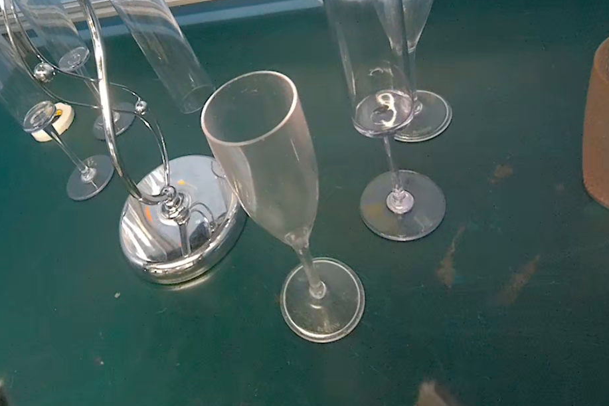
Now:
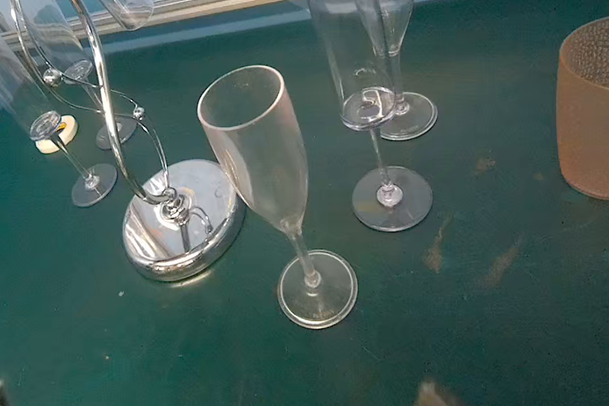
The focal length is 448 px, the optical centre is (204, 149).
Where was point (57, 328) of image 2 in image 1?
[50, 329]
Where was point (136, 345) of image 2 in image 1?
[132, 351]
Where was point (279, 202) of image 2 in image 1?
[287, 217]
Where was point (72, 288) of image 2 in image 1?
[66, 287]
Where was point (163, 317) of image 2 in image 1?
[160, 322]
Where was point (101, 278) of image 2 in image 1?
[97, 277]
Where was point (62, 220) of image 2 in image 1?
[57, 214]
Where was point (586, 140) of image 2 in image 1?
out of view
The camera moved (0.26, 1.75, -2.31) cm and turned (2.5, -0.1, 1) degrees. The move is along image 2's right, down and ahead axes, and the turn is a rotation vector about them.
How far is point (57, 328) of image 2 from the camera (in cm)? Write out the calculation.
Match in image 1: (50, 329)
Lens distortion: small, but non-square pixels can throw off triangulation
Estimated depth ≈ 47.7 cm
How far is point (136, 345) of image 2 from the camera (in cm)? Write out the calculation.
Match in image 1: (132, 351)
Lens distortion: small, but non-square pixels can throw off triangulation
Estimated depth ≈ 42.6 cm
